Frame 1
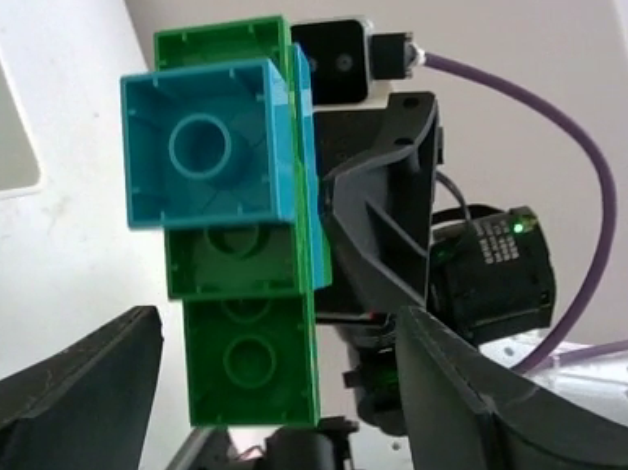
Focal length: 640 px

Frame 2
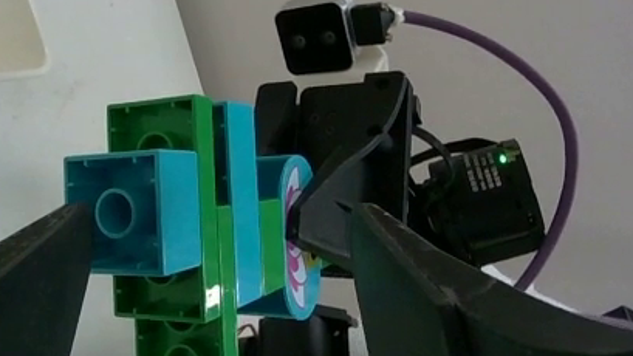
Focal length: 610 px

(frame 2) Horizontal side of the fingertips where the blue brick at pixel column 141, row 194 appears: left
